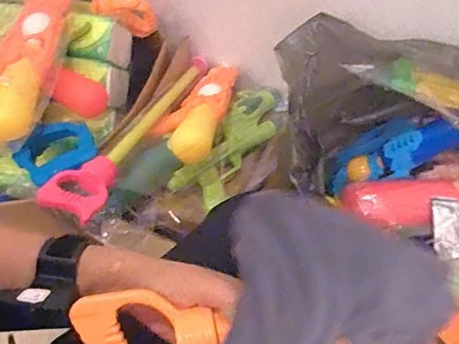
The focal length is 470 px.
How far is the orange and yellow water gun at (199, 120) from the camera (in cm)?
92.3
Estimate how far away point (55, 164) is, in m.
0.747
